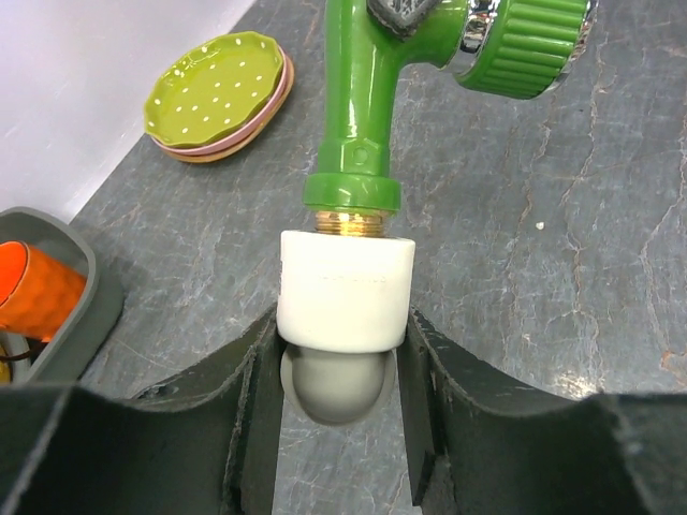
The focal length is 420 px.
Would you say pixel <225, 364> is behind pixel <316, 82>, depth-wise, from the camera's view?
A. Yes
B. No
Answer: B
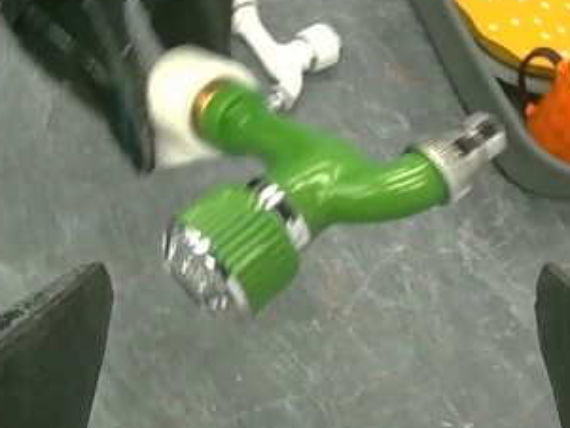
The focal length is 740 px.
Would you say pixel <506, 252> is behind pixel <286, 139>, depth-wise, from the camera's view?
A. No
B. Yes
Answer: B
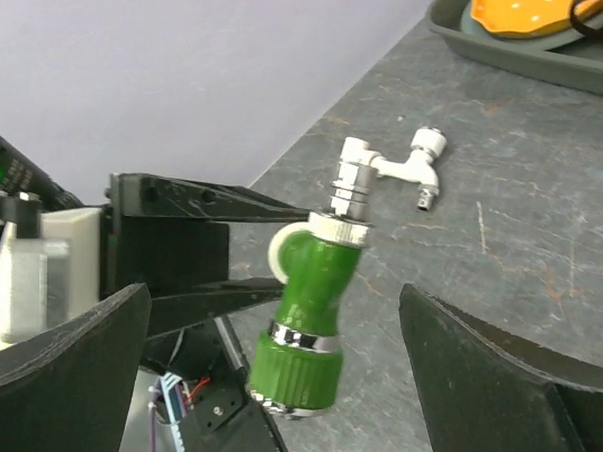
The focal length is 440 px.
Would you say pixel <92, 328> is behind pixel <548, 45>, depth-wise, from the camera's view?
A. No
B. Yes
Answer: A
